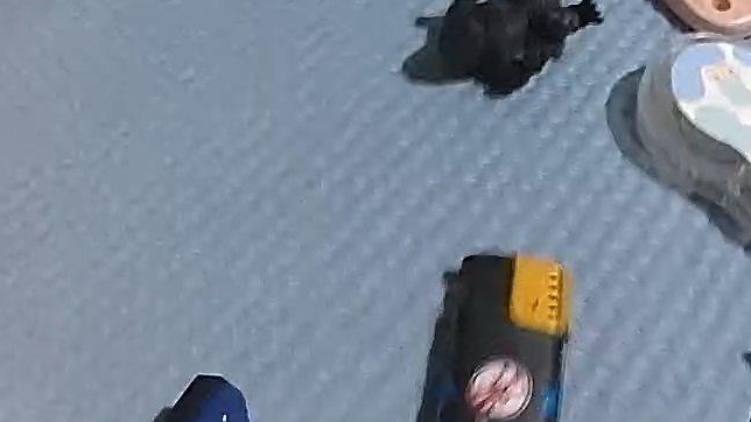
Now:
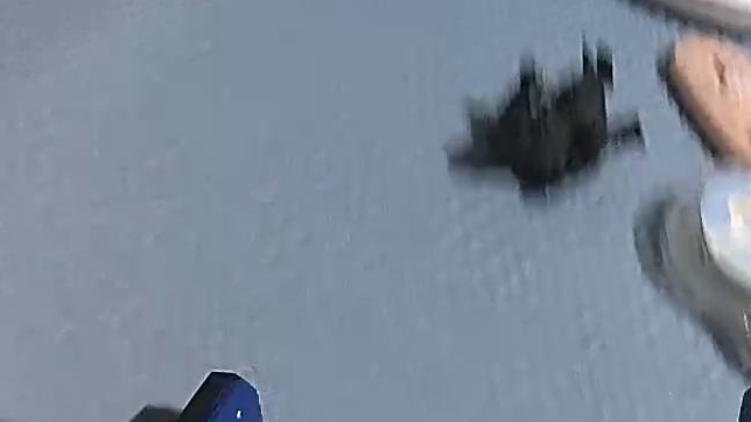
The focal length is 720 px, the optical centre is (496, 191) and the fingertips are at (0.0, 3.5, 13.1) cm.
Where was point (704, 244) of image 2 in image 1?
[681, 117]
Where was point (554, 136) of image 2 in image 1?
[512, 25]
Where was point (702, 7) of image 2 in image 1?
out of view
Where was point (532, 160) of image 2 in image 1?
[492, 62]
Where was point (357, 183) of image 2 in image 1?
[319, 111]
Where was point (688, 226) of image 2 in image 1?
[661, 102]
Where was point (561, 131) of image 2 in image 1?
[518, 18]
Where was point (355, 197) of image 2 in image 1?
[318, 125]
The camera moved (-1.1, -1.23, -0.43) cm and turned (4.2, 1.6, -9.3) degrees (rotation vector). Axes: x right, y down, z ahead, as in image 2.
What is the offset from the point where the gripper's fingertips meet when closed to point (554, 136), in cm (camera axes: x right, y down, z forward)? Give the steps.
Match in image 1: (512, 25)
Lens distortion: small
Corrected for the turn = (512, 25) rotated by (-4.2, -1.6, 9.3) degrees = (514, 83)
Disparity in y = 83 - 136 = -53 px
Pixels from centre = 83 - 191 = -108 px
Depth = (focal length * move down - pixels from centre * move ahead) / disparity = (720 * (-1.23) - (-108) * (-0.43)) / (-53) = (-885.6 - 46.44) / (-53) = -932.04 / (-53) = 17.6 cm
Right of the camera = (x - centre x) * depth / focal length = (554 - 496) * 17.6 / 720 = 1.4 cm
Down from the camera = (y - centre y) * depth / focal length = (136 - 191) * 17.6 / 720 = -1.3 cm
From the fingertips = (right, down, depth) - fingertips = (1.4, -1.3, 17.6) - (0.0, 3.5, 13.1) = (1.4, -4.8, 4.5) cm
Between the fingers? no
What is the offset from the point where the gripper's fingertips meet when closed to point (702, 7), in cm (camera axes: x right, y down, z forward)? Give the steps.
Match in image 1: out of view, so can't triangulate
Estimated depth ~ 25.0 cm
Right of the camera ~ 7.6 cm
Down from the camera ~ -6.7 cm
From the fingertips = (right, down, depth) - fingertips = (7.6, -6.7, 25.0) - (0.0, 3.5, 13.1) = (7.6, -10.2, 11.9) cm
Between the fingers? no
